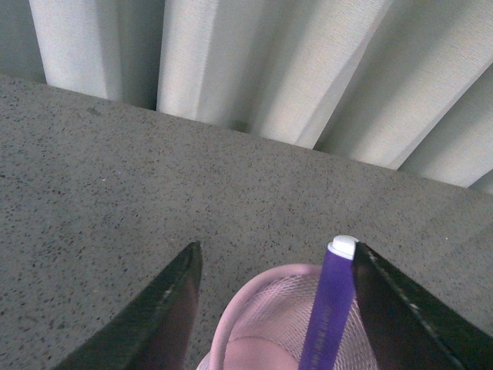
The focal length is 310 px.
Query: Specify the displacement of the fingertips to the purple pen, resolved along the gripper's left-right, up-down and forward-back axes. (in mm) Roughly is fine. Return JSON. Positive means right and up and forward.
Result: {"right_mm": 24, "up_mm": -21, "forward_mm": 0}
